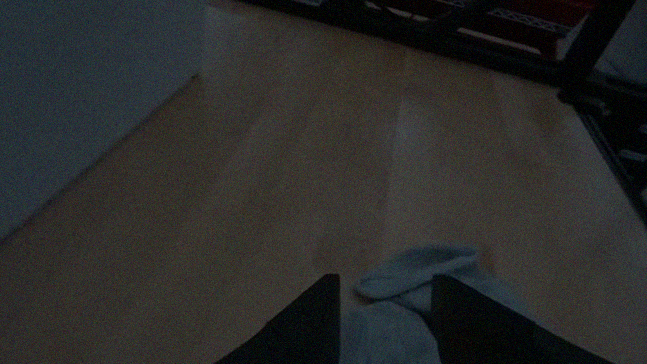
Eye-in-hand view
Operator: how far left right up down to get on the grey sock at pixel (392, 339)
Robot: 10 mm right, 69 mm down
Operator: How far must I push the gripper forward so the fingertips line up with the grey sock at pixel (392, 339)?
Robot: 76 mm
